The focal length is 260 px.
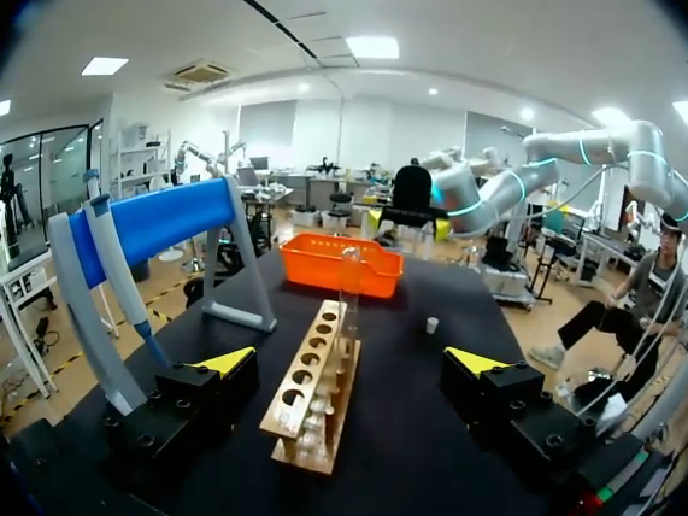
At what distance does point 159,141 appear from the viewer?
342.9cm

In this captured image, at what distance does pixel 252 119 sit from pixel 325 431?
6667mm

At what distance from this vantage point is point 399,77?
318.2cm

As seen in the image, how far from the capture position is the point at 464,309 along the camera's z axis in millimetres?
553

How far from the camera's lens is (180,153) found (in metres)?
2.200

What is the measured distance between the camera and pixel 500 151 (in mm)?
4304

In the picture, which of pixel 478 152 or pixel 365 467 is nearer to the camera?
pixel 365 467

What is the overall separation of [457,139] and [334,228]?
10.606ft

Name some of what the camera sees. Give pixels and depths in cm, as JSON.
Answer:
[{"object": "rack", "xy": [312, 385], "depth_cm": 23.8}]

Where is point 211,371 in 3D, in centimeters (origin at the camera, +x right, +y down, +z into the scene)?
(-4.5, 3.8, 7.2)

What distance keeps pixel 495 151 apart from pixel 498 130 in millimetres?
4006

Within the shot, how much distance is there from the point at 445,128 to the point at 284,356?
5398 millimetres

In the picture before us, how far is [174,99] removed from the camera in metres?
3.537

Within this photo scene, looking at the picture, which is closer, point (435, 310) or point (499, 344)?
point (499, 344)

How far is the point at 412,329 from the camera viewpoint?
1.561 feet

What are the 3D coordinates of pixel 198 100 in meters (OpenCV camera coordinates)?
(-3.159, -3.385, 4.080)

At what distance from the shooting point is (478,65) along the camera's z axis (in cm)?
227.3

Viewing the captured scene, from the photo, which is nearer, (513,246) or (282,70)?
(513,246)
